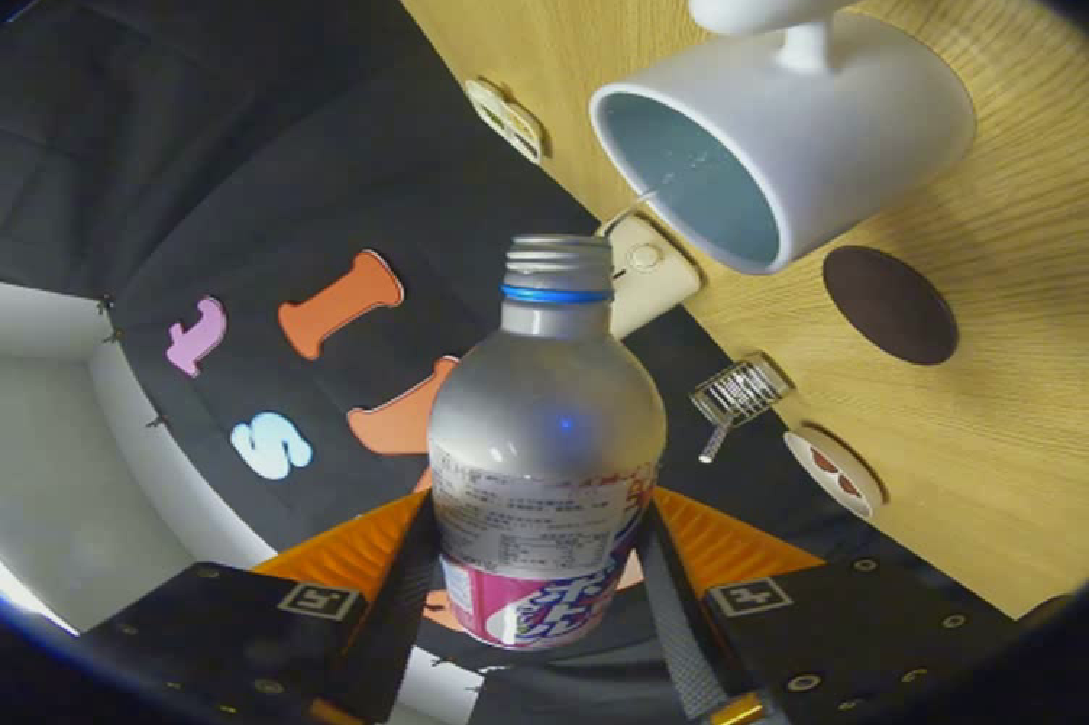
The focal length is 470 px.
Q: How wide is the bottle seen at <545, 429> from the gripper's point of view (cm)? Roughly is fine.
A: 6 centimeters
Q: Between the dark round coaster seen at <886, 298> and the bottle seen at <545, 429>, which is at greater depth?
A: the dark round coaster
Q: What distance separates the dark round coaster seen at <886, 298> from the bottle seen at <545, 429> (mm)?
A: 217 millimeters
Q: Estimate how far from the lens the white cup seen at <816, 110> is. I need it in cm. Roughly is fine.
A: 8 centimeters
